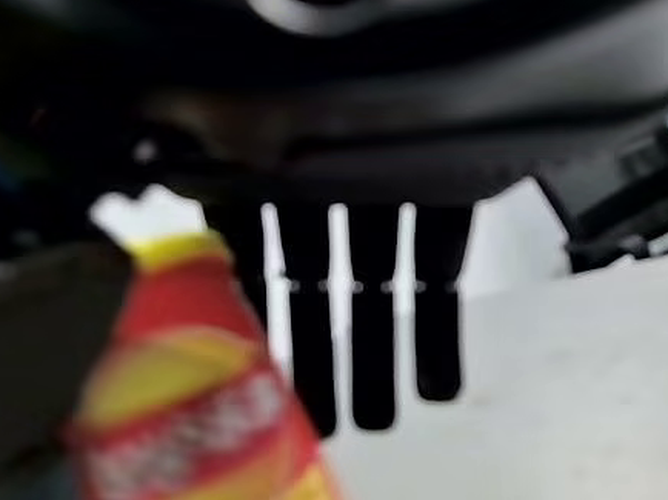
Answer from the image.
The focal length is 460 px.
> Is the spot at pixel x=251, y=437 nearer to the point the photo was taken from than the spot at pixel x=408, y=168?
No.
> how far apart the spot at pixel x=250, y=456 and the spot at pixel x=584, y=34
Around 3.4 inches.
> Measure the spot at pixel x=408, y=168 to the spot at pixel x=350, y=142, straight line.
Around 0.5 inches.
> Length of the straight line joining the spot at pixel x=203, y=280 and the spot at pixel x=251, y=437?
Around 1.3 inches.
> ok so the spot at pixel x=584, y=34 and the spot at pixel x=250, y=456, which one is further away from the camera in this shot
The spot at pixel x=250, y=456.
> Along the camera's viewing axis, how much farther is the spot at pixel x=256, y=368 than the spot at pixel x=350, y=142?
Around 1.5 inches.
